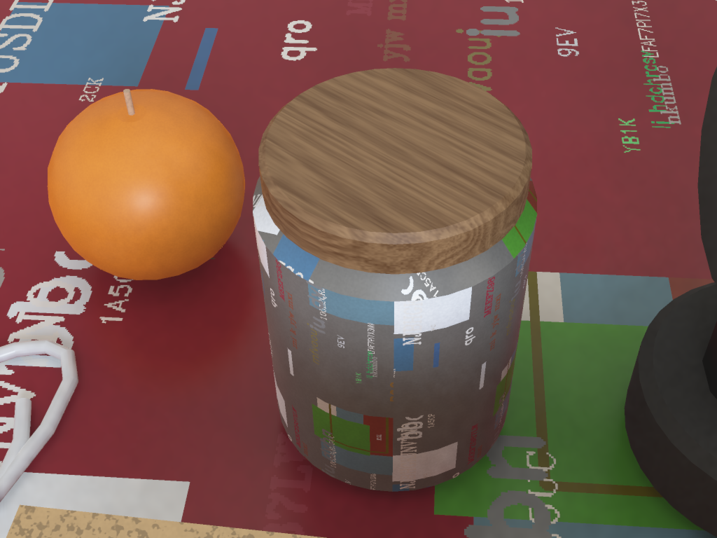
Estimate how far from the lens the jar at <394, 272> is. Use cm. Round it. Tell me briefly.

The camera depth at the jar at <394, 272> is 26 centimeters.

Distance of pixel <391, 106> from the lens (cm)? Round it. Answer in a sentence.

Relative to the camera, pixel <391, 106> sits at a depth of 29 centimeters.

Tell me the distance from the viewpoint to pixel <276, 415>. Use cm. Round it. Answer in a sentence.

In this image, the depth of pixel <276, 415> is roughly 36 centimeters.

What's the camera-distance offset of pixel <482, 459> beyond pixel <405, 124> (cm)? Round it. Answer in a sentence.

Behind pixel <405, 124>, at a greater camera distance, sits pixel <482, 459>, by 6 centimeters.

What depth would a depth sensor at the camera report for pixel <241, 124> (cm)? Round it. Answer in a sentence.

In this image, the depth of pixel <241, 124> is roughly 48 centimeters.

